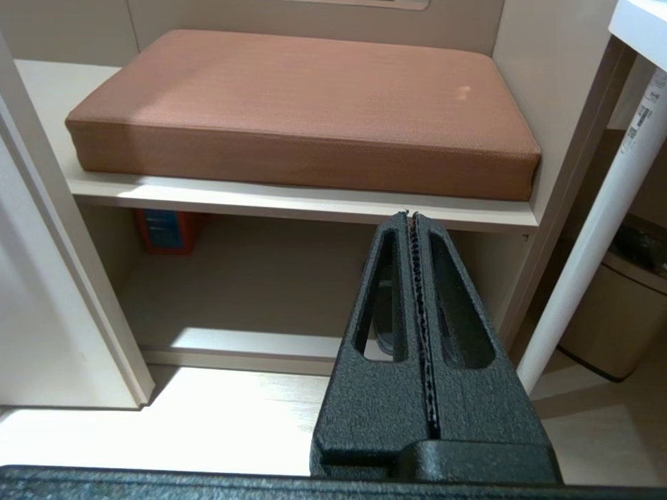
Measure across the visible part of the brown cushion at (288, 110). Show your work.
True size: about 65.9 cm
Edge pixels: (88, 96), (527, 127)
Size in pixels = sqrt((527 - 88)^2 + (127 - 96)^2) = 440 px
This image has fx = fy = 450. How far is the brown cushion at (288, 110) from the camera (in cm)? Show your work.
Depth = focal length * true size / size in pixels = 450 * 65.9 / 440 = 67.4 cm
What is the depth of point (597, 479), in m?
0.800
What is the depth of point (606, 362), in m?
0.925
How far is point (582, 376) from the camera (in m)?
0.950
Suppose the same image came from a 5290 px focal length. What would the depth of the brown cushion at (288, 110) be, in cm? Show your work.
Depth = focal length * true size / size in pixels = 5290 * 65.9 / 440 = 792.3 cm
